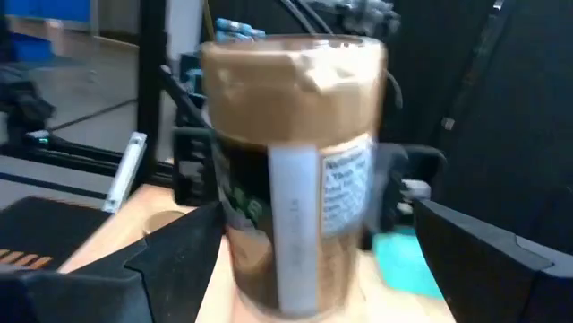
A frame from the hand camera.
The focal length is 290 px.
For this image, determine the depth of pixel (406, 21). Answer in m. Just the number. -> 1.302
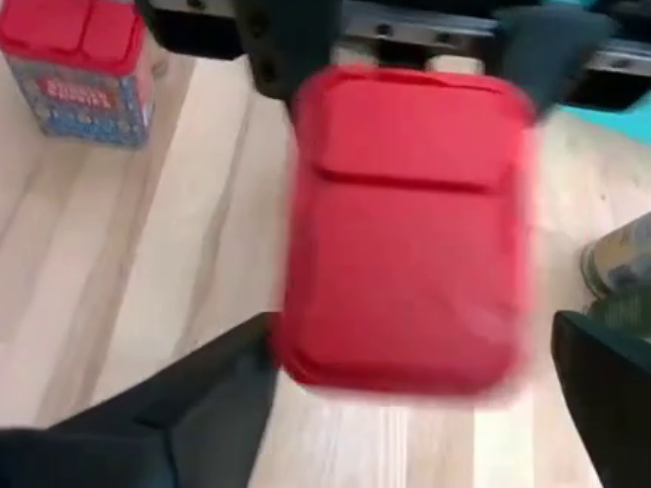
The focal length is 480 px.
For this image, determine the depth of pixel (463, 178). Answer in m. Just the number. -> 0.089
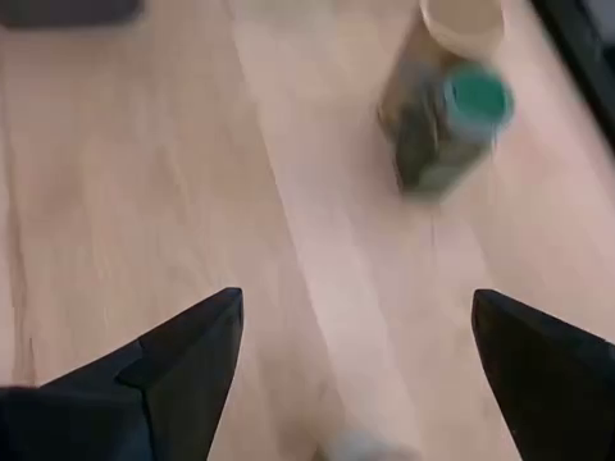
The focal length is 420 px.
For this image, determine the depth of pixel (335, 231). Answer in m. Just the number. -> 0.322
